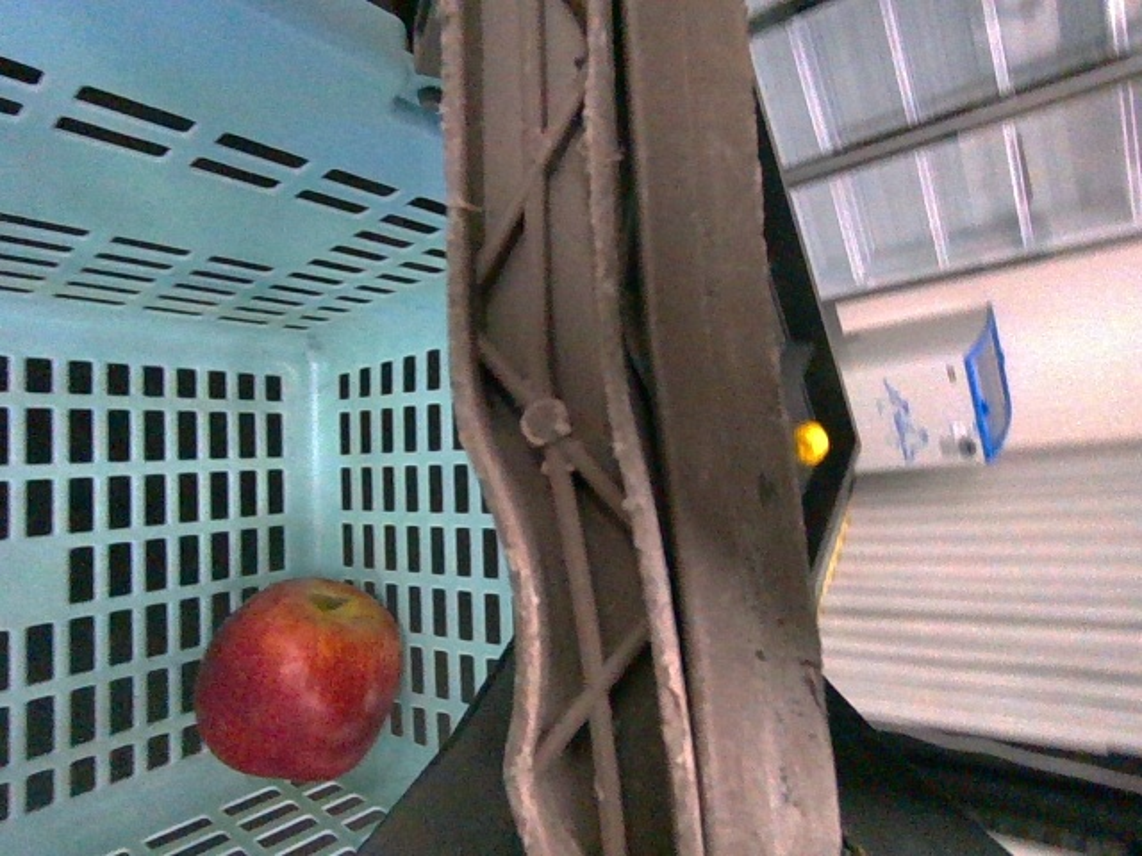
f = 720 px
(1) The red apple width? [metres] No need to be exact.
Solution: 0.08 metres or so.
